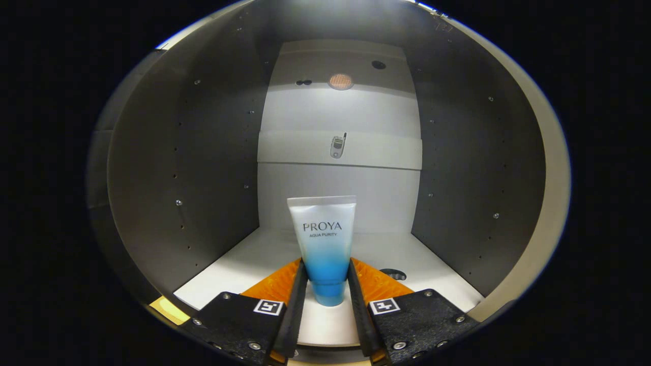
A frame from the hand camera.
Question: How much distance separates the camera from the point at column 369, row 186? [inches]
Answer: 12.1

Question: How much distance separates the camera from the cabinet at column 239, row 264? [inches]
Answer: 7.4

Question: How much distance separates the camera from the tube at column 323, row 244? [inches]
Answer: 4.6

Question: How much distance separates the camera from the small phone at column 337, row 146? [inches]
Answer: 11.7

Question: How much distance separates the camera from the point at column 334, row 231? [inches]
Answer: 4.6

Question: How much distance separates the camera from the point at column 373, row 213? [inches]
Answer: 12.4

